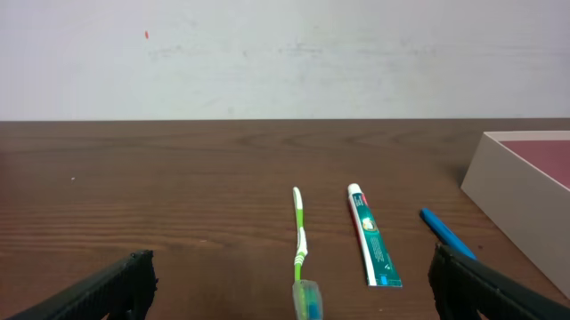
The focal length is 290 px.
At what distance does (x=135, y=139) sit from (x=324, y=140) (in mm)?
349

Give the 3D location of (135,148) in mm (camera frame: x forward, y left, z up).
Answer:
(497, 261, 21)

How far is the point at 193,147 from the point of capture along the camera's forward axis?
0.509m

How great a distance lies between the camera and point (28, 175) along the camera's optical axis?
0.421 meters

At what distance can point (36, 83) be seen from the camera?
54.7cm

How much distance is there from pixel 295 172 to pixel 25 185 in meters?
0.382

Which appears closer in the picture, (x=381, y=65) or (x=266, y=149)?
(x=266, y=149)

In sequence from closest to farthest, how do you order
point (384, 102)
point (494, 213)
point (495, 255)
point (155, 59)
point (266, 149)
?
point (495, 255), point (494, 213), point (266, 149), point (155, 59), point (384, 102)

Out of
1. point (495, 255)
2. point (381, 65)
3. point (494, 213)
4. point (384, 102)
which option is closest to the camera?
point (495, 255)

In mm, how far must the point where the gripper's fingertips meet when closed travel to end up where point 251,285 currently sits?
203

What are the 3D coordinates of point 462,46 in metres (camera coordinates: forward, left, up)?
(0.567, -0.347, 0.226)

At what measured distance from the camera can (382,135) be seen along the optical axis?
566 mm

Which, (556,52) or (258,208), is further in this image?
(556,52)

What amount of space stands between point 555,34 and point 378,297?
2.154ft

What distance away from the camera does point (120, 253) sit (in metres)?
0.303

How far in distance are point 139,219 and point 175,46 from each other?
1.098 ft

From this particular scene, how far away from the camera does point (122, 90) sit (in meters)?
0.566

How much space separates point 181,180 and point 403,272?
0.312m

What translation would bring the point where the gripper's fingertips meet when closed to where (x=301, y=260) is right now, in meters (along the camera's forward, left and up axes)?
(0.203, -0.016, -0.070)

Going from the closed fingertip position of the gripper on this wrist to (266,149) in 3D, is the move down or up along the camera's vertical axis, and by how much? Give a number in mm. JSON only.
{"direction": "up", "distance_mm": 53}

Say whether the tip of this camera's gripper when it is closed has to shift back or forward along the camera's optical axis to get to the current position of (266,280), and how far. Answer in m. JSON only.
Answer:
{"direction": "forward", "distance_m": 0.186}

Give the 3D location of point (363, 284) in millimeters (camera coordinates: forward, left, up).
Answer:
(280, -75, -121)

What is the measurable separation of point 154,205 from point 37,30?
1.352 feet

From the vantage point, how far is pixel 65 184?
404 millimetres

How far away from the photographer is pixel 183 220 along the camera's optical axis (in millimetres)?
350

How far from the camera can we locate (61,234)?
324mm

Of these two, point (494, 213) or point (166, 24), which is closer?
point (494, 213)
